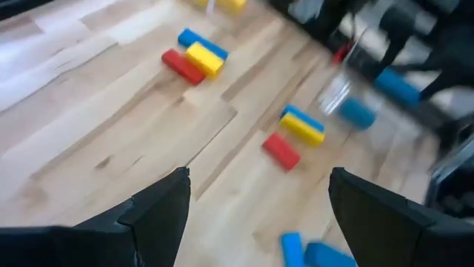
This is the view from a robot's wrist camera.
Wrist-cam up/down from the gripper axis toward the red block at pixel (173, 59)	up
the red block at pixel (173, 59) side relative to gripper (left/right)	left
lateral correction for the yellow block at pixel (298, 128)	right
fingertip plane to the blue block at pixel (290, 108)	30.9 centimeters
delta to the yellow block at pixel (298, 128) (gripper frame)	right 8.9 centimeters, down 7.1 centimeters and forward 28.8 centimeters
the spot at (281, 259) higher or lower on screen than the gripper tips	lower
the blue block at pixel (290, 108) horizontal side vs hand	right
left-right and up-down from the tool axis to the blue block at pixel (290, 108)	right 7.8 centimeters and down 4.2 centimeters
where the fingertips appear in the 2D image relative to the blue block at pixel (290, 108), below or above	below
